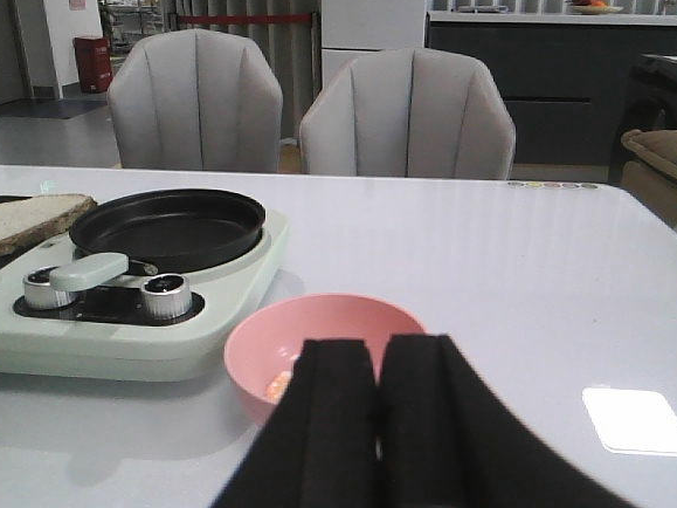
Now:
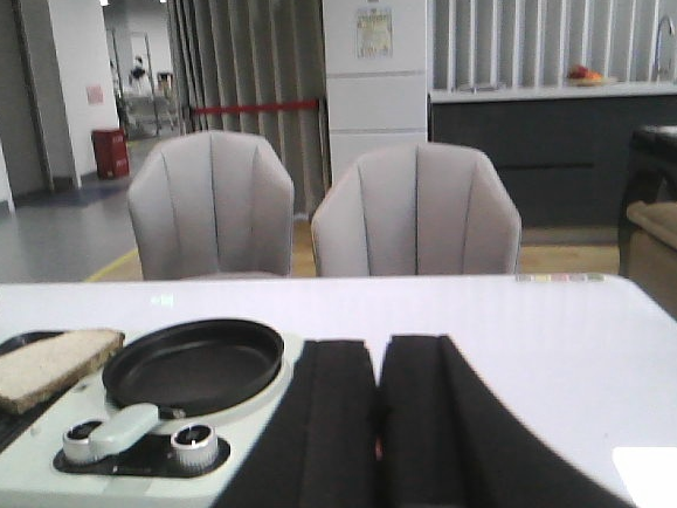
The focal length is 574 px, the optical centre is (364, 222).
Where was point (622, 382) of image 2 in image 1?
[611, 275]
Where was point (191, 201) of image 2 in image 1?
[174, 104]
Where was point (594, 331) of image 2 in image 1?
[585, 231]
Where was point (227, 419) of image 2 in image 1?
[203, 277]
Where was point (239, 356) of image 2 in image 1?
[217, 227]
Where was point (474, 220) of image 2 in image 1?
[467, 132]
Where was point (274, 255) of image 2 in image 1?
[260, 167]
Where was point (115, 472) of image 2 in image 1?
[79, 318]
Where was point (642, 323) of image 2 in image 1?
[634, 226]
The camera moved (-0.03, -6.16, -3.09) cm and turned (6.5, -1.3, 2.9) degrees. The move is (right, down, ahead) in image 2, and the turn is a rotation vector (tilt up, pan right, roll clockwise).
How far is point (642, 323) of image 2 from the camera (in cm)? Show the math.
In image 1: (634, 226)
Lens distortion: small
Without the rotation = (634, 226) rotated by (-6.5, 1.3, -2.9) degrees = (653, 278)
Shift in y = 278 - 323 = -45 px
Pixels from centre = 278 - 222 = 56 px
Depth = (focal length * move down - pixels from centre * move ahead) / shift = (574 * (-6.16) - 56 * (-3.09)) / (-45) = (-3535.84 - (-173.04)) / (-45) = -3362.8 / (-45) = 74.7 cm
